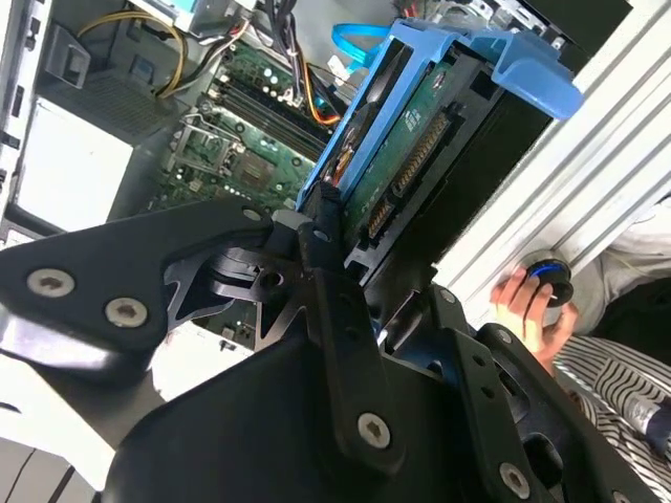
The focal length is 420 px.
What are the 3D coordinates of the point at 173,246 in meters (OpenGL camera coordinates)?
(-0.033, 0.001, -0.085)

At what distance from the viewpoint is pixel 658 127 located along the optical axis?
0.478m

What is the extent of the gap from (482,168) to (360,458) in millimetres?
86

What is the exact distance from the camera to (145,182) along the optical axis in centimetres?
44.8

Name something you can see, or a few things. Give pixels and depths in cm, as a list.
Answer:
- disk (420, 135): 11.8 cm

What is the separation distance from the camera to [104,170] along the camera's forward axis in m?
0.356

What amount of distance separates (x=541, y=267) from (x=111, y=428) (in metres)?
0.578

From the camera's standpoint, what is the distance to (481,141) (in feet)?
0.369

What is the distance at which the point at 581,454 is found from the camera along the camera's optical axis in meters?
0.086

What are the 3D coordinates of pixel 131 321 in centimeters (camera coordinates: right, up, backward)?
(-3.2, -1.1, -6.6)

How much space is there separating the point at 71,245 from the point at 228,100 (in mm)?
415

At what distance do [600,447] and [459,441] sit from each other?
0.120 feet

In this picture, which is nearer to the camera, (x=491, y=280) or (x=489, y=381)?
(x=489, y=381)

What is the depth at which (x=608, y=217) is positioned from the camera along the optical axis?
1.761ft

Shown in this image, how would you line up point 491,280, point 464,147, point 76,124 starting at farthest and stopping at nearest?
point 491,280 → point 76,124 → point 464,147

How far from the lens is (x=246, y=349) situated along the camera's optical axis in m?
0.440

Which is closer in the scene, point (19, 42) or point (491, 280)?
point (19, 42)

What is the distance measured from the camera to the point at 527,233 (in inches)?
21.78
